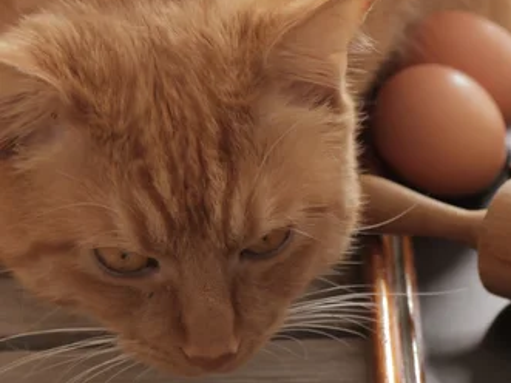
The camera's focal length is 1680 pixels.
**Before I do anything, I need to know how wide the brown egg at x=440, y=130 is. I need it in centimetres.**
4.1

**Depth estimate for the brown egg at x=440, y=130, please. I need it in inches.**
22.6

